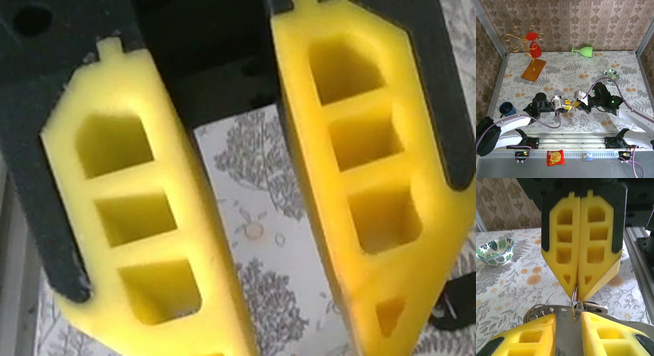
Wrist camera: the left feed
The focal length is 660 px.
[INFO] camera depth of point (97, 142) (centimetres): 10.8
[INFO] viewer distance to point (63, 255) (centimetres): 10.2
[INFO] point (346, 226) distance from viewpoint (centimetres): 10.0
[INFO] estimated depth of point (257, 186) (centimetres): 33.6
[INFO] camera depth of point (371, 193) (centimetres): 10.3
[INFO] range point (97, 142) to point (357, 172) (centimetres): 4.2
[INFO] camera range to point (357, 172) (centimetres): 10.2
